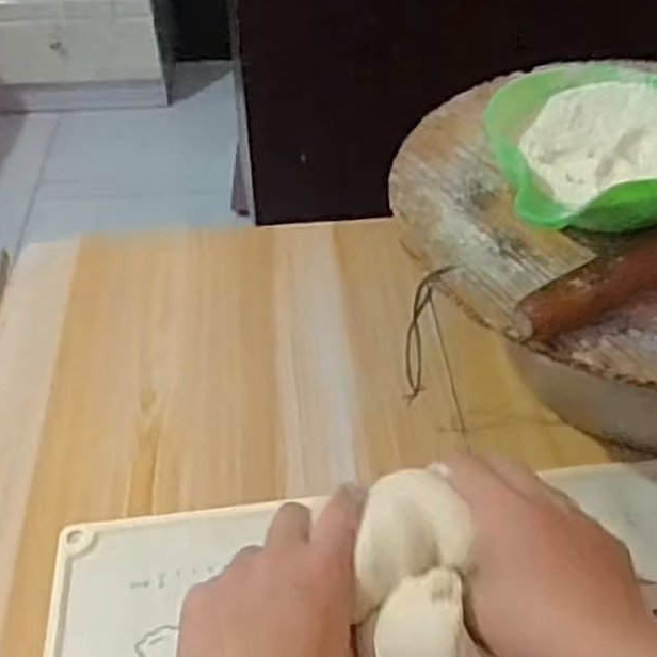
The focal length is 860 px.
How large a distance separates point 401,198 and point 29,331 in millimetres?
315

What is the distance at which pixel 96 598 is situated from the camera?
0.501 metres

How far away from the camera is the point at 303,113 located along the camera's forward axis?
1.124m

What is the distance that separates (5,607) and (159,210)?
1.334m

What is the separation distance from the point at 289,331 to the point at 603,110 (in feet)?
0.908

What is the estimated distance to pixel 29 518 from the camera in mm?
547

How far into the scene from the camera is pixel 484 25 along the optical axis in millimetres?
1038

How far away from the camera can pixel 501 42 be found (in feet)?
3.406

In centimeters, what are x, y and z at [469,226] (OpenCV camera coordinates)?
(9.0, -6.4, 54.7)

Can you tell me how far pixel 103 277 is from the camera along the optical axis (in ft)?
2.380

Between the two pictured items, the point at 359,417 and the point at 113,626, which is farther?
the point at 359,417

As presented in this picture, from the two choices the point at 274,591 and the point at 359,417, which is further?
the point at 359,417

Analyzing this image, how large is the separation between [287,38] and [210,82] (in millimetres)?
1162

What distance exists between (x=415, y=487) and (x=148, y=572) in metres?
0.192

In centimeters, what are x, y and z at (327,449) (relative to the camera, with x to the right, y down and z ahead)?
(0.0, 8.2, 57.9)

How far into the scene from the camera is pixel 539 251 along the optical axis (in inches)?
20.57

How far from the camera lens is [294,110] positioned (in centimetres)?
112.5

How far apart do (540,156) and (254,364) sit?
0.834 feet

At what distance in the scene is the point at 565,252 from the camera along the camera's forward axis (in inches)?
20.47

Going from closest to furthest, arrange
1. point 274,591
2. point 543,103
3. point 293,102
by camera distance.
point 274,591
point 543,103
point 293,102

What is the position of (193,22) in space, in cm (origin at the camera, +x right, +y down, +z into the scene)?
(-33.5, -76.0, 216.5)

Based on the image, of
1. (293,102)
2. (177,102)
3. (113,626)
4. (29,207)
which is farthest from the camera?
(177,102)

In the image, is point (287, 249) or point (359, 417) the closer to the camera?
point (359, 417)
